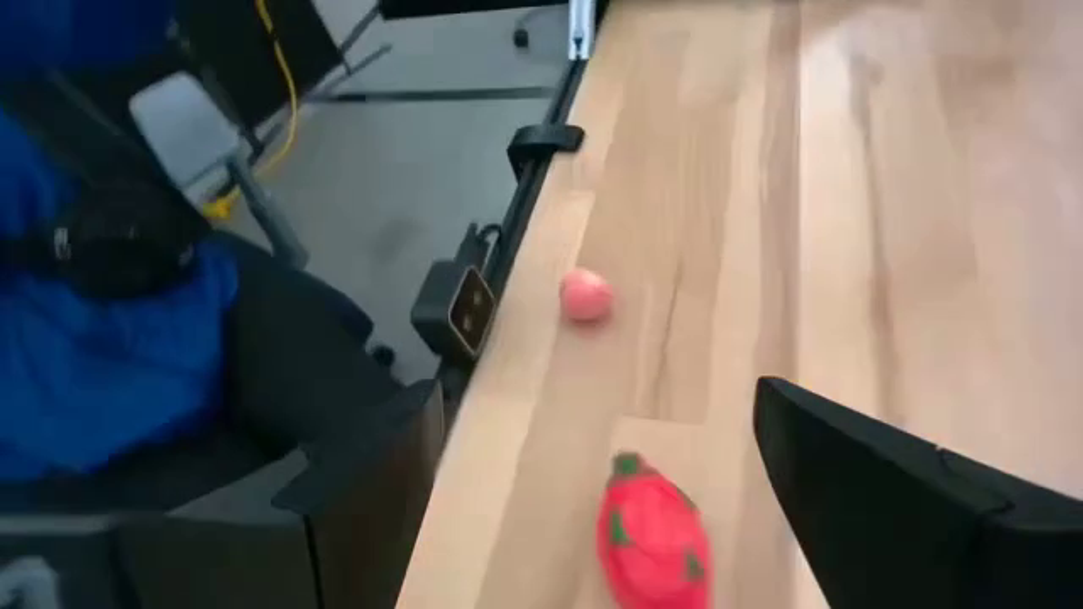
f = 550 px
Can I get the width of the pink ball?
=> 32 mm
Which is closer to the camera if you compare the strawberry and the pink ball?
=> The strawberry
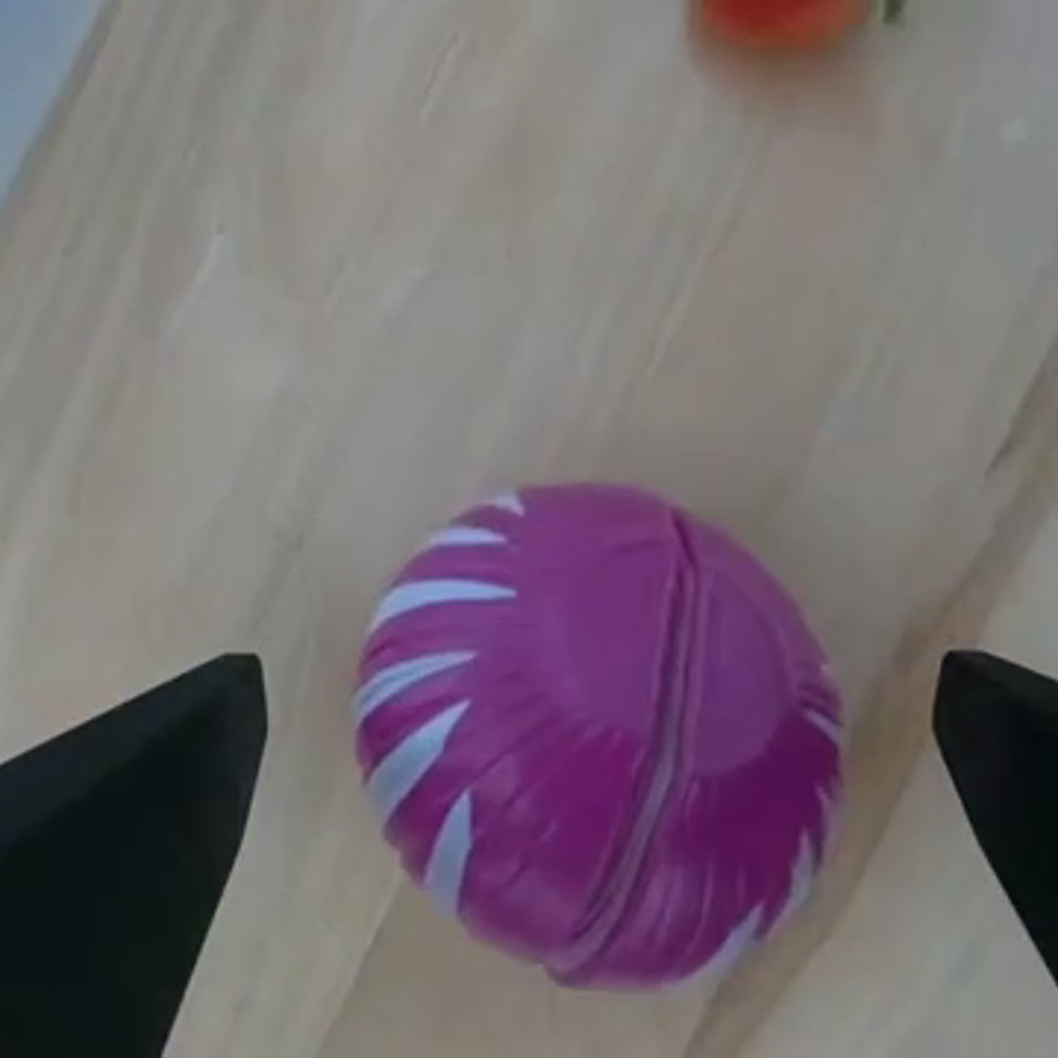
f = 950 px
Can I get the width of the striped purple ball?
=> 54 mm
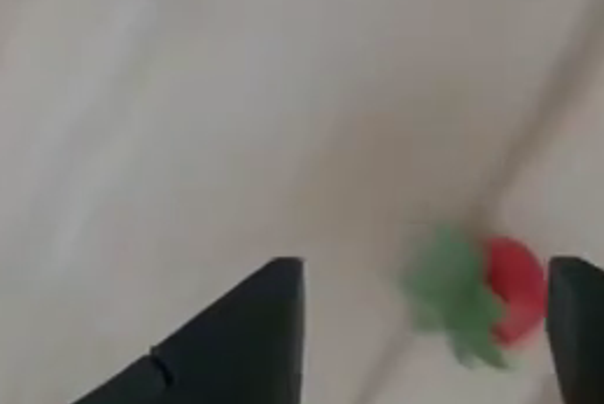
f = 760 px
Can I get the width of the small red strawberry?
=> 40 mm
